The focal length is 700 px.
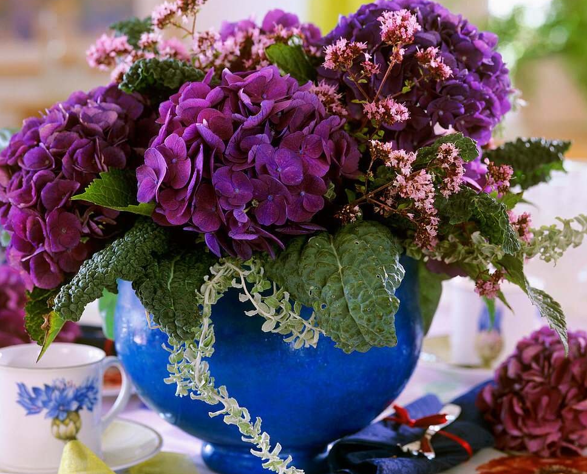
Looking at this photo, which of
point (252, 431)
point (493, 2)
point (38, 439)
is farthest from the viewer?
point (493, 2)

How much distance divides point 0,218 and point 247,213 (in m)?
0.24

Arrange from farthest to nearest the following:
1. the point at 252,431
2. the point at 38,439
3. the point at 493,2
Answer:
the point at 493,2 > the point at 38,439 > the point at 252,431

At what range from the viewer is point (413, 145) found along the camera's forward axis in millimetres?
567

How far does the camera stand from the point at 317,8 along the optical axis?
3067 millimetres

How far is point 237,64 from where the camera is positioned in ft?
2.05

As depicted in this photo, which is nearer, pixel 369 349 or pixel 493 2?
pixel 369 349

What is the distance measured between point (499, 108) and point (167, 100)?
277 millimetres

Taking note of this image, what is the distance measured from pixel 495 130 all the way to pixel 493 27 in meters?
2.56

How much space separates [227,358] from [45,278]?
6.1 inches

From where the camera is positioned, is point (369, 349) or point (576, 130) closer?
point (369, 349)

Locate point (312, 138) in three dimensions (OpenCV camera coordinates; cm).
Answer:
(1, -7, 49)

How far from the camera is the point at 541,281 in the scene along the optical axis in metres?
1.03

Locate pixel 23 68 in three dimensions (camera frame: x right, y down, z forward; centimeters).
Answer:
(-139, -87, 362)

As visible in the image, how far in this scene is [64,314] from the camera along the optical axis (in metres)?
0.49

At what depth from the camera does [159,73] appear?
1.84 feet

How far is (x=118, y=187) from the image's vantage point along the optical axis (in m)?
0.54

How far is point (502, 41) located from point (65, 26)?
7.15ft

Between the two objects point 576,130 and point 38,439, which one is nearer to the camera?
point 38,439

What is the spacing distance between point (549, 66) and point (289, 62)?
290cm

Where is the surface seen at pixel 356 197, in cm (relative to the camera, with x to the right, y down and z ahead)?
(5, -3, 54)

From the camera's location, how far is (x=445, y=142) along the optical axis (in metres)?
0.52

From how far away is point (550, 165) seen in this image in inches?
27.0
